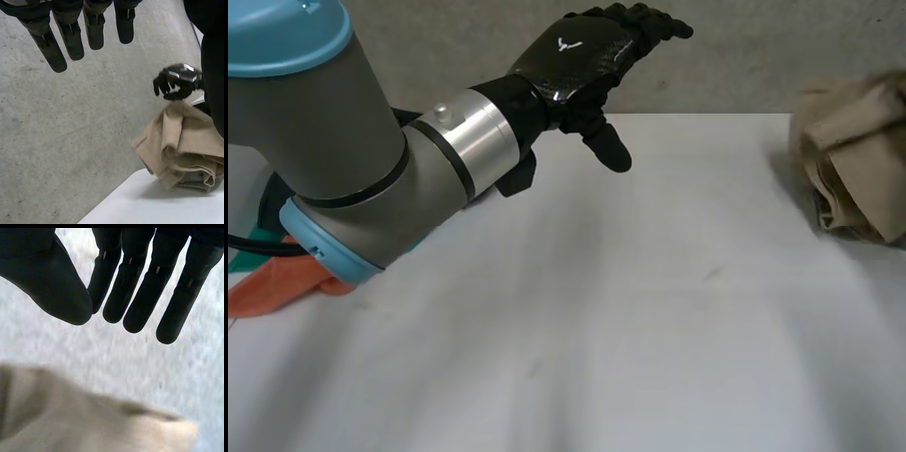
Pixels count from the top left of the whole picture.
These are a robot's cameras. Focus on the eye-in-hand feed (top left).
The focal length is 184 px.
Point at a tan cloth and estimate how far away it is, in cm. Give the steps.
Pixel: (186, 149)
Edge pixels: (153, 118), (215, 180)
Size in the image = √((215 − 153)² + (180 − 118)²) = 88 px
Actual size ≈ 24.1 cm
Depth = focal length × actual size ÷ size in the image = 184 × 24.1 ÷ 88 = 50.4 cm
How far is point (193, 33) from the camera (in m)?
2.466
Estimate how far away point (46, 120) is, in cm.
64.8
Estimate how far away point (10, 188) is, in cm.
51.7
